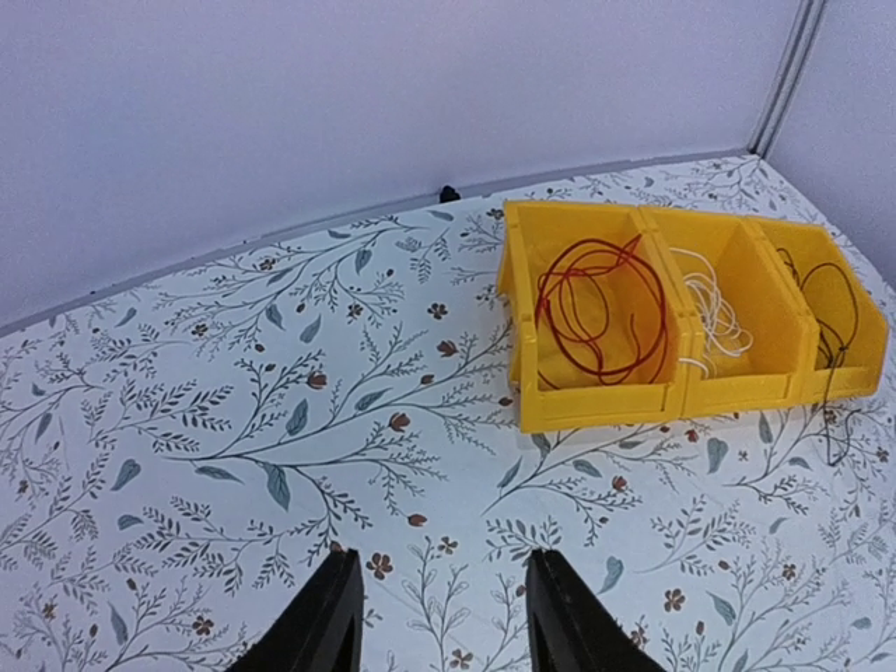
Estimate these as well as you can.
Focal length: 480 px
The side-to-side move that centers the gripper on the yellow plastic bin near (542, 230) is 8.0 cm right.
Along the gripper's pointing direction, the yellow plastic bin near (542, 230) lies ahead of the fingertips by 31.9 cm.
